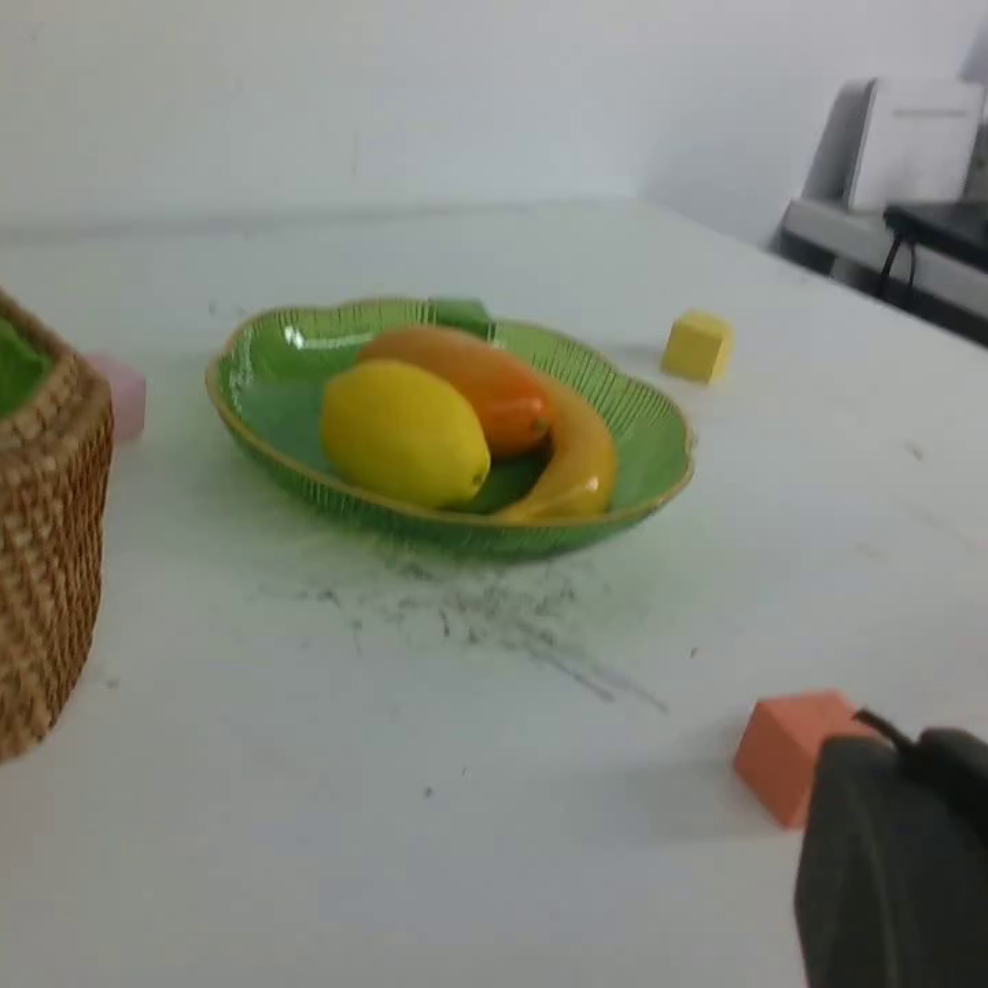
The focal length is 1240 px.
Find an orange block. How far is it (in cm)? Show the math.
Location: (793, 722)
Edges: (755, 793), (839, 693)
Size in the image = sqrt((839 - 755)**2 + (793 - 693)**2) = 131 px
True size ~ 4.9 cm
Distance = focal length * true size / size in the image = 1240 * 4.9 / 131 = 46.4 cm
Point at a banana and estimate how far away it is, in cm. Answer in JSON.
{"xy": [574, 489], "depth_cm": 57.1}
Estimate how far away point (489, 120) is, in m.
1.025
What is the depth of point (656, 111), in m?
1.145
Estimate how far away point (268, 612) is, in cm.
51.1
